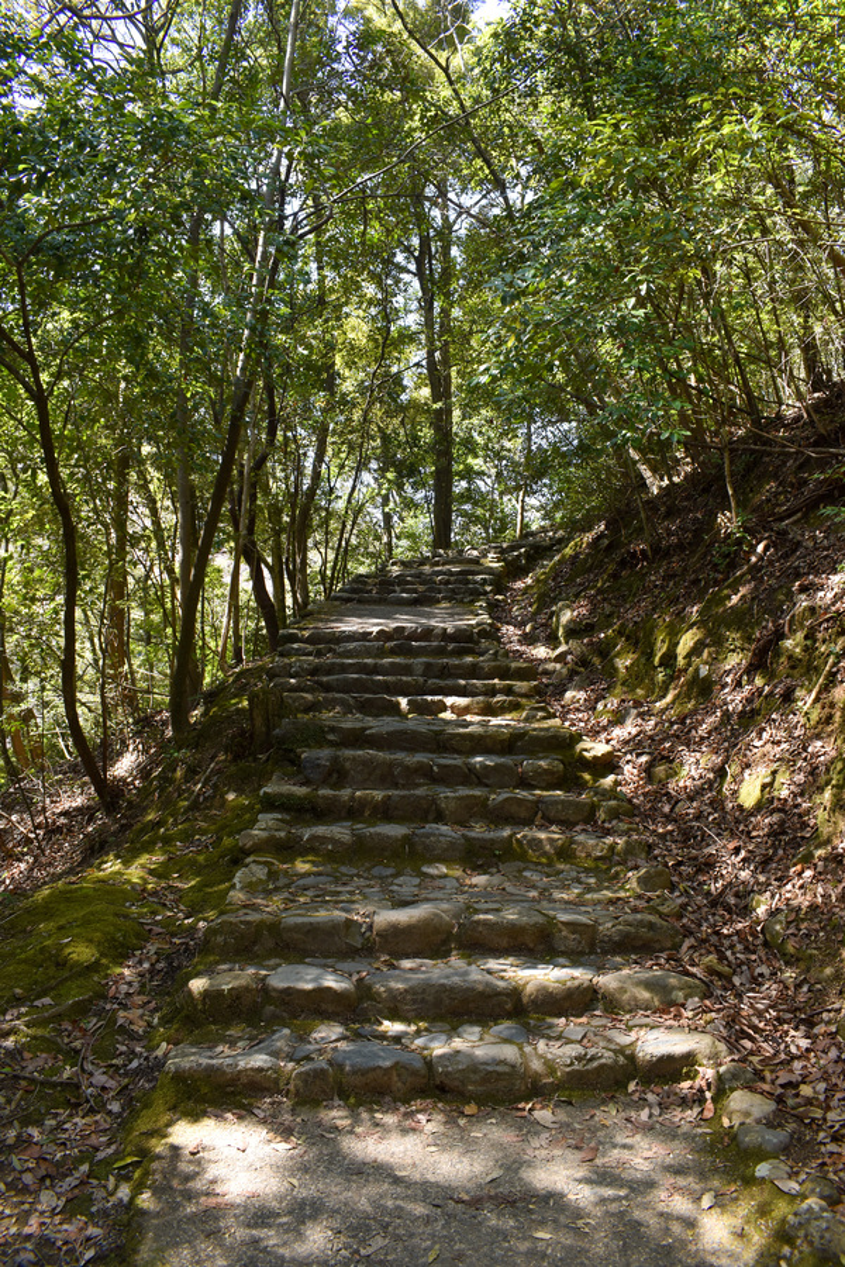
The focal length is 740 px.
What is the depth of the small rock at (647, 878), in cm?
406.2
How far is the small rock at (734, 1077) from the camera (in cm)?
274.6
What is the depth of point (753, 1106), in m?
2.593
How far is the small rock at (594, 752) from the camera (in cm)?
534.8
